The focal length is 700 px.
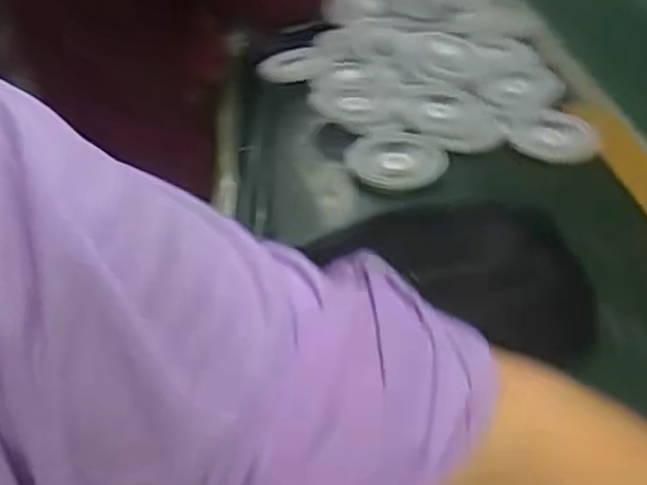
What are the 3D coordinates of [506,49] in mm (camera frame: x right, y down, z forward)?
(212, -224, 809)

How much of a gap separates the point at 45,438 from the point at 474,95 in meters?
0.621

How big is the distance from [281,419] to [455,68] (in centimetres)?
59.6

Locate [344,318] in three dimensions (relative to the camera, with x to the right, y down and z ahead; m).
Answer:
(0.007, 0.024, 0.224)

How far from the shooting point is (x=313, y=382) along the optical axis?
20.7 cm

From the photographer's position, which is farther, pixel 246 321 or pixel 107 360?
pixel 246 321

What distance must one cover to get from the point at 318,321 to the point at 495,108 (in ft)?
1.819

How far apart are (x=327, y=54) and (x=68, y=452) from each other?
701 millimetres

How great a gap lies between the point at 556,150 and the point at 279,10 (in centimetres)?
43.4

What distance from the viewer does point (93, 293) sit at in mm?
177

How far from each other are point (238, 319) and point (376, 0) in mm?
743

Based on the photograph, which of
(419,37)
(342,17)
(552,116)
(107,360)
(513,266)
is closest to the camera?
(107,360)

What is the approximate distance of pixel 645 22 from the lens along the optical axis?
0.965 m

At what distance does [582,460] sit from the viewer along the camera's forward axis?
25.4 cm

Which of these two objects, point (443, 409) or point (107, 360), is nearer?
point (107, 360)

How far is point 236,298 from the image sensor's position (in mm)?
206

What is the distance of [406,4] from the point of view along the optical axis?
2.733 ft

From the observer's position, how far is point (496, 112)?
71.6 cm

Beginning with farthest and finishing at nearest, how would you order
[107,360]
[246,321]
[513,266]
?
[513,266], [246,321], [107,360]

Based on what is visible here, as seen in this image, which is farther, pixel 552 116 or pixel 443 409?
pixel 552 116

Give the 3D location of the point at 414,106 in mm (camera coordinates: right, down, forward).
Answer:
(92, -137, 706)

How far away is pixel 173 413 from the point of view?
19.7 centimetres

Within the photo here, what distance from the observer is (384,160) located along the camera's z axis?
26.10 inches
